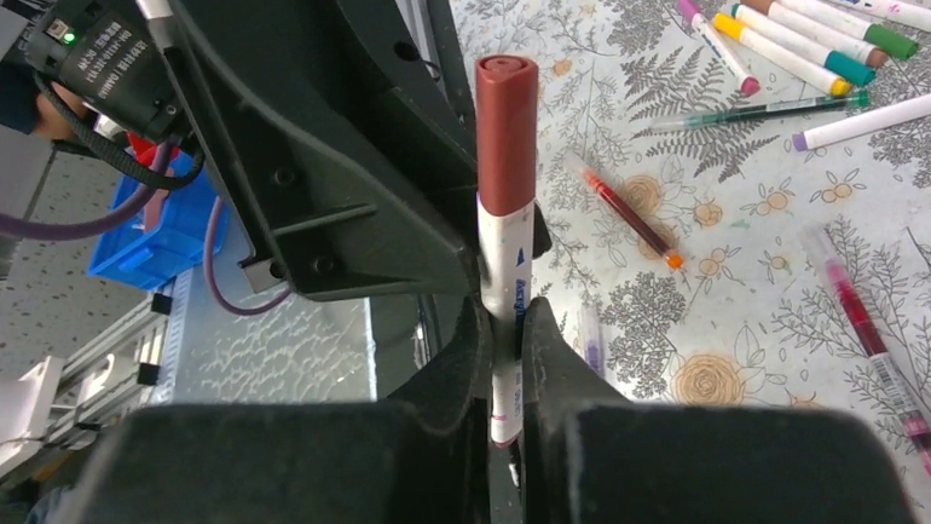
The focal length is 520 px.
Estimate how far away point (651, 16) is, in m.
0.46
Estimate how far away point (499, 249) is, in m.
0.12
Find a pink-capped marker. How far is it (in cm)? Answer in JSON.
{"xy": [687, 6], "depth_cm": 43.1}
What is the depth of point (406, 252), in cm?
13.0
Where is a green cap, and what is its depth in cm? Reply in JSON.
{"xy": [886, 39], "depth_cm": 33.0}
